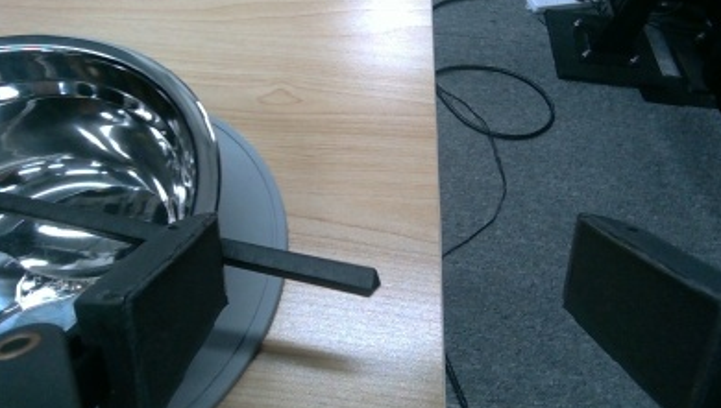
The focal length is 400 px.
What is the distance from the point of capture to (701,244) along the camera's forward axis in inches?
35.76

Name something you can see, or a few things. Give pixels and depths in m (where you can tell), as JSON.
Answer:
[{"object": "bowl", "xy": [85, 143], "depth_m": 0.154}, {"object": "thin black stick", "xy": [302, 264]}]

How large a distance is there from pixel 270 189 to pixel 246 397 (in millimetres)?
80

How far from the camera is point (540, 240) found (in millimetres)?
891

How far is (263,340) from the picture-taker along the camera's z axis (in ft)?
0.463

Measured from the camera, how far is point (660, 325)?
2.69 inches

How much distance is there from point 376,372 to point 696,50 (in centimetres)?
160.9

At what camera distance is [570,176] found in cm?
98.4

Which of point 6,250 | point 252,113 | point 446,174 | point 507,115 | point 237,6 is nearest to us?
point 6,250

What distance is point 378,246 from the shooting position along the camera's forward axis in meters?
0.163

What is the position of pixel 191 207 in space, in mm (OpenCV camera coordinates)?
(-47, 1, 112)

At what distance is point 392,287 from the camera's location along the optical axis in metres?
0.154

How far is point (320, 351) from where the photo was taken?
14.1 centimetres

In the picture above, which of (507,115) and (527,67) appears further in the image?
(527,67)

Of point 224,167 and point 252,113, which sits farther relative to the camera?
point 252,113

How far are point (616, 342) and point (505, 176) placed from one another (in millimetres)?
950

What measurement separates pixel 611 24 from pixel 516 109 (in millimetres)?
389

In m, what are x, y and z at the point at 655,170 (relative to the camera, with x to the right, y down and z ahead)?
(0.740, -0.083, 1.007)
